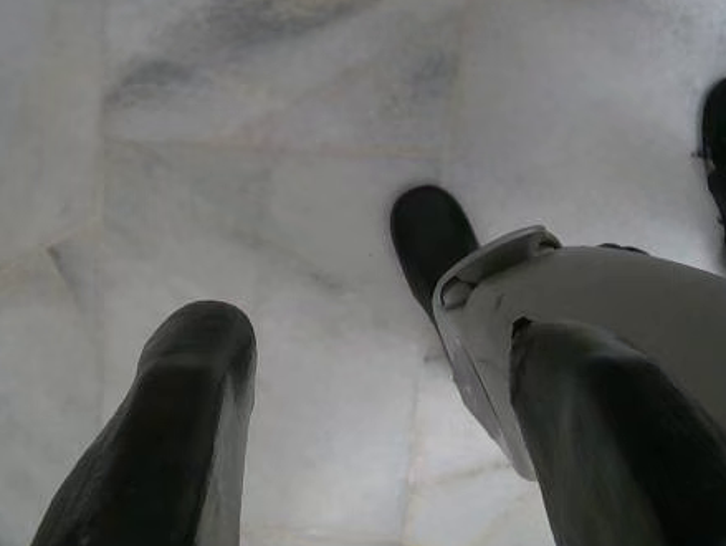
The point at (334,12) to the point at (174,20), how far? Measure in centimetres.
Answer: about 14.5 cm
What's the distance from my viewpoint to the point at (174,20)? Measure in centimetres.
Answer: about 60.3 cm
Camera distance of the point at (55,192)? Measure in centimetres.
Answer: about 63.6 cm
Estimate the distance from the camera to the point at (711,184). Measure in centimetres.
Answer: about 61.8 cm
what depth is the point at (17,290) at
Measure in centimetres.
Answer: about 65.6 cm
